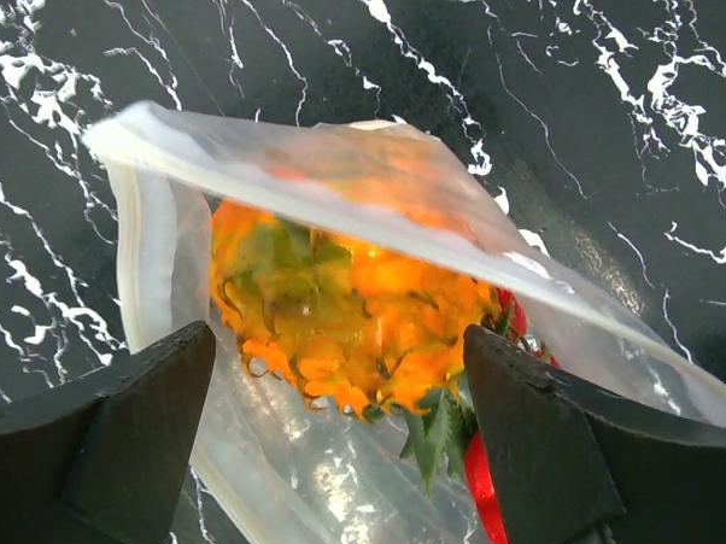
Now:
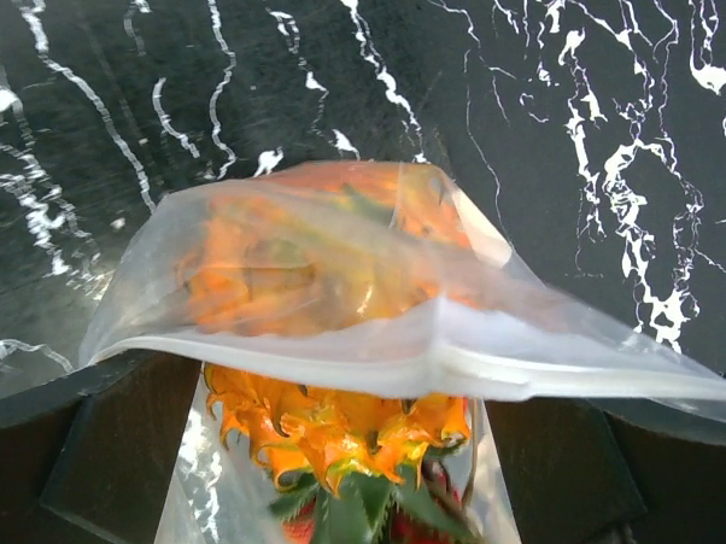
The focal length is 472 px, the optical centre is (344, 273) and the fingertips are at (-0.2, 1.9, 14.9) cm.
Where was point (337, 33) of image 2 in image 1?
[379, 42]
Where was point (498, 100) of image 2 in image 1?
[526, 58]
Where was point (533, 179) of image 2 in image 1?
[578, 114]
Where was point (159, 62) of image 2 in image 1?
[255, 97]
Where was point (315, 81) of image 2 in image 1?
[369, 82]
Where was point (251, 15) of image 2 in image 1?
[313, 48]
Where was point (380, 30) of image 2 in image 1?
[412, 31]
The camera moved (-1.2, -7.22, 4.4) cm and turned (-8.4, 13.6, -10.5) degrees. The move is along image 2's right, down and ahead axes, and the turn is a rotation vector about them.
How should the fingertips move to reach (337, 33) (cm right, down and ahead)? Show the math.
In image 1: (379, 42)
Lens distortion: small
Corrected for the turn = (379, 42) rotated by (8.4, -13.6, 10.5) degrees = (317, -50)
Disparity in y = -50 - 33 = -83 px
Pixels from centre = -50 - 273 = -323 px
Depth = (focal length * move down - pixels from centre * move ahead) / disparity = (472 * (-7.22) - (-323) * 4.4) / (-83) = (-3407.84 - (-1421.2)) / (-83) = -1986.64 / (-83) = 23.9 cm
Right of the camera = (x - centre x) * depth / focal length = (337 - 344) * 23.9 / 472 = -0.4 cm
Down from the camera = (y - centre y) * depth / focal length = (33 - 273) * 23.9 / 472 = -12.2 cm
Offset = (right, down, depth) - fingertips = (-0.4, -12.2, 23.9) - (-0.2, 1.9, 14.9) = (-0.2, -14.1, 9.0) cm
If I closed now, would that point be between the fingertips? no
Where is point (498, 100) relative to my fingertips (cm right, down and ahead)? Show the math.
In image 1: (526, 58)
Lens distortion: small
Corrected for the turn = (526, 58) rotated by (8.4, -13.6, 10.5) degrees = (457, 16)
Disparity in y = 16 - 100 = -84 px
Pixels from centre = 16 - 273 = -257 px
Depth = (focal length * move down - pixels from centre * move ahead) / disparity = (472 * (-7.22) - (-257) * 4.4) / (-84) = (-3407.84 - (-1130.8)) / (-84) = -2277.04 / (-84) = 27.1 cm
Right of the camera = (x - centre x) * depth / focal length = (498 - 344) * 27.1 / 472 = 8.8 cm
Down from the camera = (y - centre y) * depth / focal length = (100 - 273) * 27.1 / 472 = -9.9 cm
Offset = (right, down, depth) - fingertips = (8.8, -9.9, 27.1) - (-0.2, 1.9, 14.9) = (9.0, -11.8, 12.2) cm
If I closed now, would that point be between the fingertips? no
